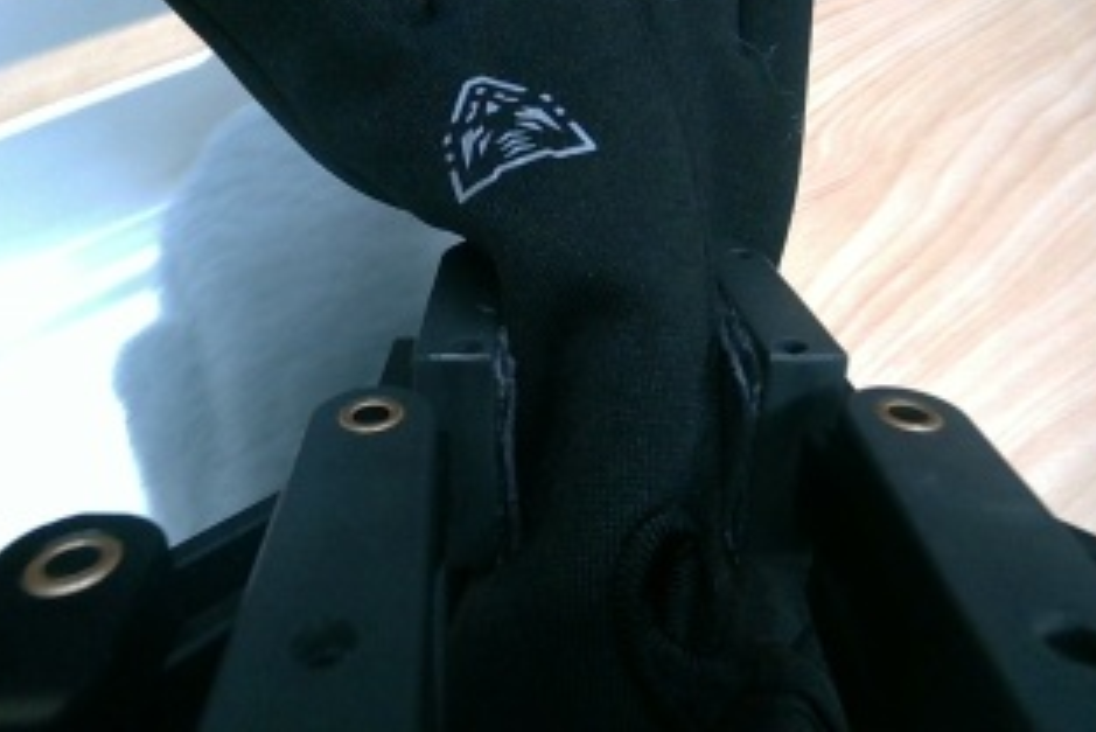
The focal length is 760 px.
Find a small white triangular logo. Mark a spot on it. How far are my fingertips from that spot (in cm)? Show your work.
Where the fingertips would meet: at (614, 325), depth ≈ 11.2 cm
Small white triangular logo: at (512, 141), depth ≈ 9.3 cm
Forward = object depth − fingertip depth = 9.3 − 11.2 = -1.9 cm
Right of the fingertips ≈ -1.4 cm
Down from the fingertips ≈ -2.3 cm
Total distance = √(forward² + right² + down²) = √((-1.9)² + (-1.4)² + (-2.3)²) = 3.3 cm
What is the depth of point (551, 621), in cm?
8.3
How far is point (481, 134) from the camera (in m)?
0.094
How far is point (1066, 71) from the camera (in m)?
0.379
